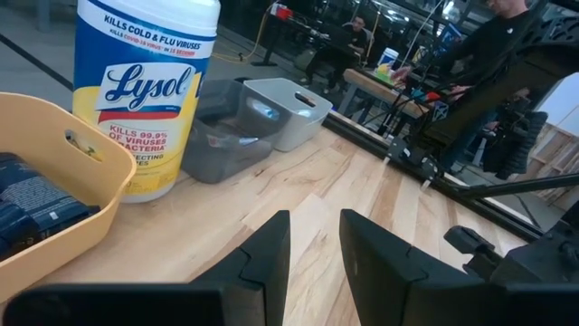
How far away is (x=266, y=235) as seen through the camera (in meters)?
0.081

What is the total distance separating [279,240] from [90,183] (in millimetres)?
265

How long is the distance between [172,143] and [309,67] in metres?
4.535

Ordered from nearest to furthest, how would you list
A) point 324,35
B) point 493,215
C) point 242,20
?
point 493,215 < point 324,35 < point 242,20

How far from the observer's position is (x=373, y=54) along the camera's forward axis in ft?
12.324

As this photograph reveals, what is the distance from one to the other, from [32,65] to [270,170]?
2.551 m

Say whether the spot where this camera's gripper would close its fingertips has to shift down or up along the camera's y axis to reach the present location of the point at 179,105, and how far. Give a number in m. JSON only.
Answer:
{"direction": "up", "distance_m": 0.075}

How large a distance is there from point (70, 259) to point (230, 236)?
143 millimetres

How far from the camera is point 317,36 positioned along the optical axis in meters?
4.136

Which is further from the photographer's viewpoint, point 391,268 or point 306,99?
point 306,99

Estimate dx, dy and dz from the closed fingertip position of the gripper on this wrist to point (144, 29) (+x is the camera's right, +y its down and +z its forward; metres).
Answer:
(-0.120, -0.121, 0.107)

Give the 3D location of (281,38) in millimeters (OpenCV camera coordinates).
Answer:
(-157, -2047, 4696)

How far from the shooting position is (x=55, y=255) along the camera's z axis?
203 millimetres

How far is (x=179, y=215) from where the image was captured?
12.61 inches

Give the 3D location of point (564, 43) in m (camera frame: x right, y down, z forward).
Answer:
(0.350, -0.157, 0.373)

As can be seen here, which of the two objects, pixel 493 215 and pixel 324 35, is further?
pixel 324 35

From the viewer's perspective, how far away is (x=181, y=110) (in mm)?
275

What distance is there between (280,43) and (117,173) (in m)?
4.896

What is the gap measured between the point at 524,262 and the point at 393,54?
90.81 inches

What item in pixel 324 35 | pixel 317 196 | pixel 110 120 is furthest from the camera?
pixel 324 35

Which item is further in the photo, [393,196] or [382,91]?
[382,91]

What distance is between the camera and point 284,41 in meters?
4.698

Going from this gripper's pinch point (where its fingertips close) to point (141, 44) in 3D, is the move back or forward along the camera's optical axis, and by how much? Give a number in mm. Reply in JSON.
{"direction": "forward", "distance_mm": 112}

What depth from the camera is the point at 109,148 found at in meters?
0.253

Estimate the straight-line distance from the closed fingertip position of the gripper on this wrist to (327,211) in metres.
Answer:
0.338

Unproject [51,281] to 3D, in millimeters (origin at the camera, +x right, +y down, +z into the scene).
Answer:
(-179, 86, 215)

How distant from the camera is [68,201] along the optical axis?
0.771 ft
